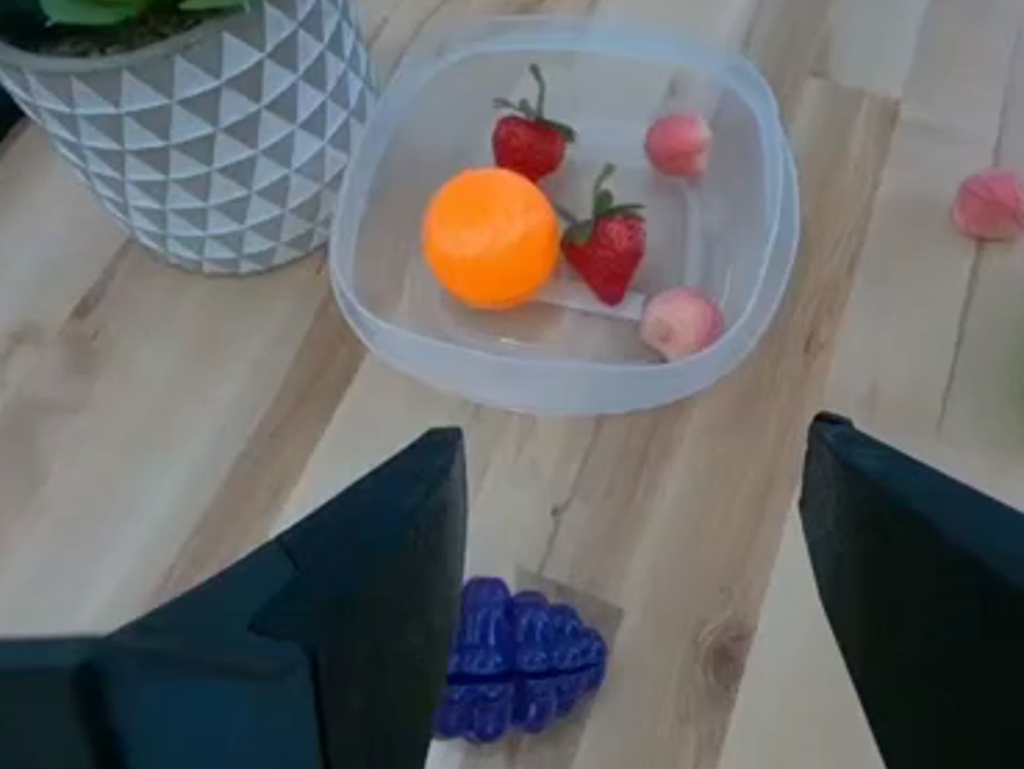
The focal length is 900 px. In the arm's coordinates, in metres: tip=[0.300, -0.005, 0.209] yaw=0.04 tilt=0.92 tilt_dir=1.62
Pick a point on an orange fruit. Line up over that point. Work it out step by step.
Orange fruit: at (489, 215)
Where the gripper would land: (588, 728)
Error right in the image ≈ -0.033 m
Error up in the image ≈ 0.167 m
Image right, in the arm's axes = (cos(yaw), sin(yaw)) = (cos(0.04), sin(0.04)) = (0.999, 0.040)
Image up, in the arm's axes = (-sin(yaw), cos(yaw)) = (-0.040, 0.999)
Move = error right × image right + error up × image up = -0.033 × (0.999, 0.040) + 0.167 × (-0.040, 0.999) = (-0.040, 0.166) m
Goal = tip + move = (0.300, -0.005) + (-0.040, 0.166) = (0.260, 0.161) m
Distance to move = √((-0.040)² + 0.166²) = 0.171 m
Already lined up (within 0.02 m)? 0.171 ≥ 0.02, so no
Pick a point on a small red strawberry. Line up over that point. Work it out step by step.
Small red strawberry: at (531, 140)
Where the gripper would land: (588, 728)
Error right in the image ≈ -0.019 m
Error up in the image ≈ 0.218 m
Image right, in the arm's axes = (cos(yaw), sin(yaw)) = (cos(0.04), sin(0.04)) = (0.999, 0.040)
Image up, in the arm's axes = (-sin(yaw), cos(yaw)) = (-0.040, 0.999)
Move = error right × image right + error up × image up = -0.019 × (0.999, 0.040) + 0.218 × (-0.040, 0.999) = (-0.028, 0.217) m
Goal = tip + move = (0.300, -0.005) + (-0.028, 0.217) = (0.272, 0.212) m
Distance to move = √((-0.028)² + 0.217²) = 0.219 m
Already lined up (within 0.02 m)? 0.219 ≥ 0.02, so no
